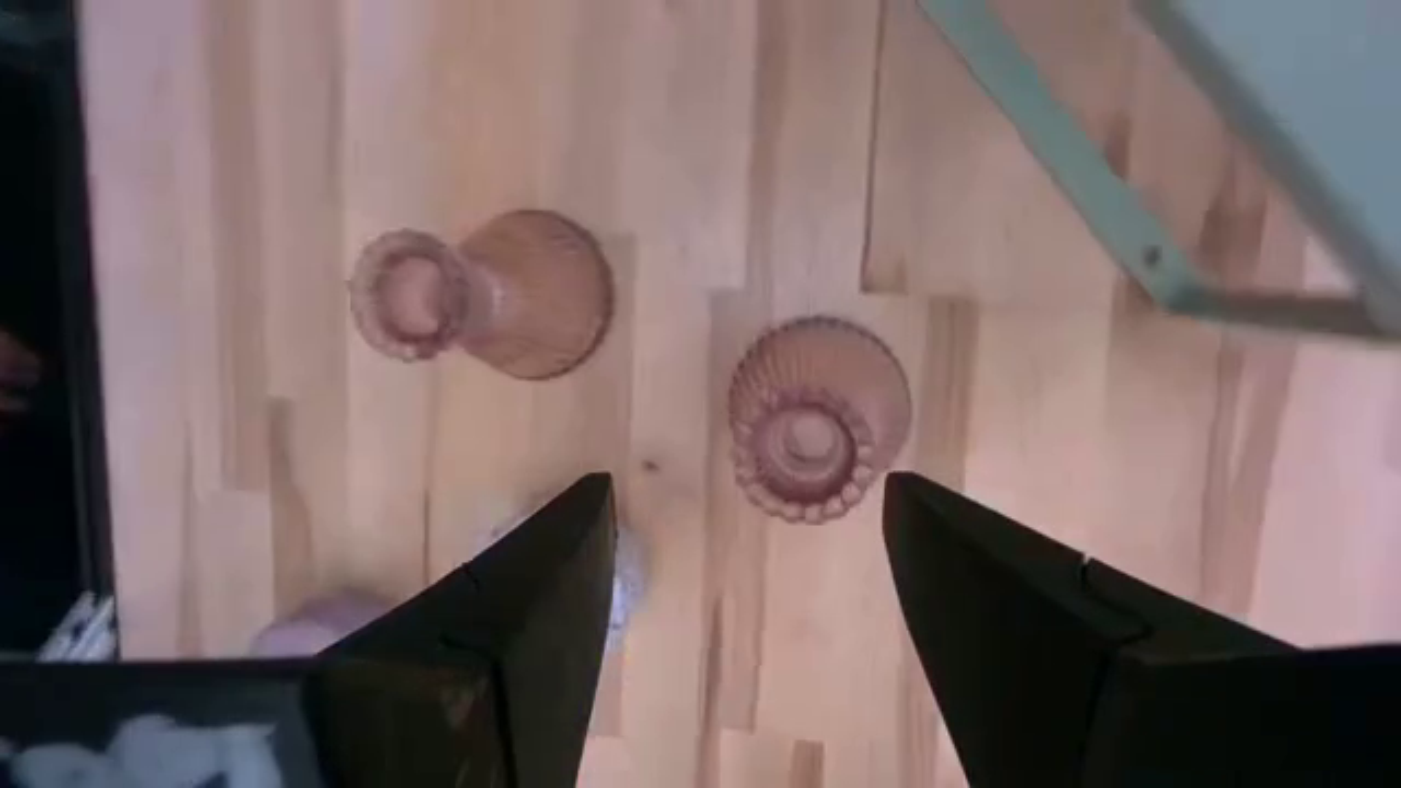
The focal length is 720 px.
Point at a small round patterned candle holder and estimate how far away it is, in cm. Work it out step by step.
Location: (819, 386)
Opposite edges: (820, 318), (820, 522)
Apparent span = 522 - 318 = 204 px
Physical span ≈ 8.1 cm
Distance = focal length × physical span / apparent span = 720 × 8.1 / 204 = 28.6 cm
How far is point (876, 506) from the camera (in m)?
0.283
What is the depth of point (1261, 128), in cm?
12.2
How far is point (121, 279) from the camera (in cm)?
34.6
